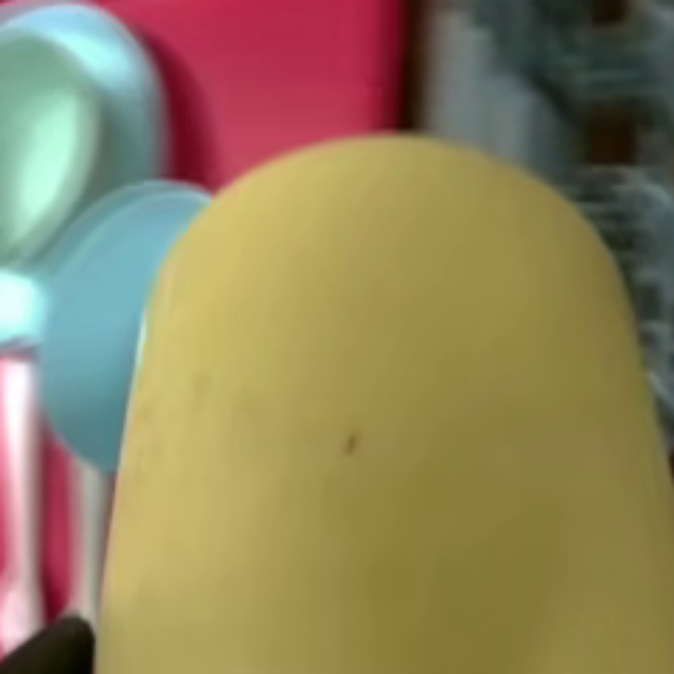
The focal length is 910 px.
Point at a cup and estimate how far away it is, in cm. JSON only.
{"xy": [402, 447], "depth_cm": 7.7}
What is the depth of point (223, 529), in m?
0.08
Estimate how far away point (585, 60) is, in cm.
34.6
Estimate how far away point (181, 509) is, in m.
0.08
